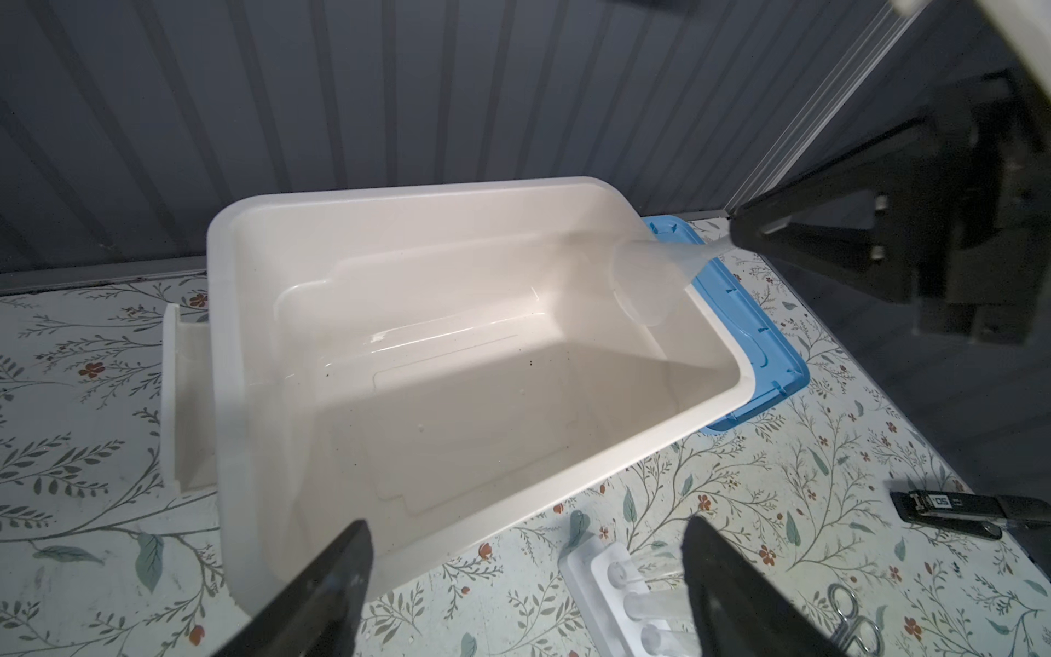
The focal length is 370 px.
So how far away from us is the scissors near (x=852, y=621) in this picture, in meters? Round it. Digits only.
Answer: 0.37
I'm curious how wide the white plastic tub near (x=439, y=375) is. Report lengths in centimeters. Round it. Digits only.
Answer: 33
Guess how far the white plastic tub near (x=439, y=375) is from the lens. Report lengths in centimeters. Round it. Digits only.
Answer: 39
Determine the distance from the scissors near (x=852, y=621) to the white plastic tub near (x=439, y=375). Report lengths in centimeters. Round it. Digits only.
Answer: 47
